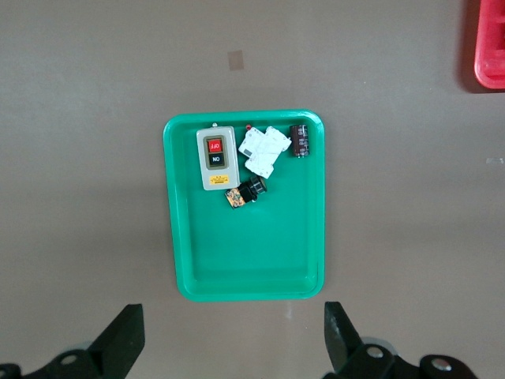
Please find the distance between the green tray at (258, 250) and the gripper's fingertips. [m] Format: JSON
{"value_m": 0.402}
